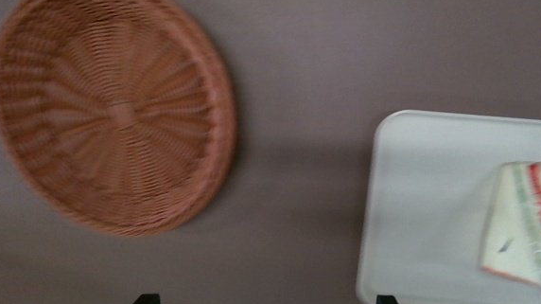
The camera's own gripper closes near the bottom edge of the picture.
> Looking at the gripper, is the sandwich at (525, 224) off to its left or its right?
right
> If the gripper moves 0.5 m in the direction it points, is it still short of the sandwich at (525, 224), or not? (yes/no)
no
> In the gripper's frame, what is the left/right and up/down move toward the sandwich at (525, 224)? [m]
0.282 m right; 0.043 m down
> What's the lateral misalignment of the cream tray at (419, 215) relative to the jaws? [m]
0.167 m right
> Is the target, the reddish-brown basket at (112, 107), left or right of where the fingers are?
left
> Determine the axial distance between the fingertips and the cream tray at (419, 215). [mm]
298 mm
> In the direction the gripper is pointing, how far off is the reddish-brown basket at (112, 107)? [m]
0.311 m
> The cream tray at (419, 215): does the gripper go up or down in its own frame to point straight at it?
down
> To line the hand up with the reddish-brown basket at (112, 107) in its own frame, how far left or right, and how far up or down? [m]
0.218 m left; 0.095 m up
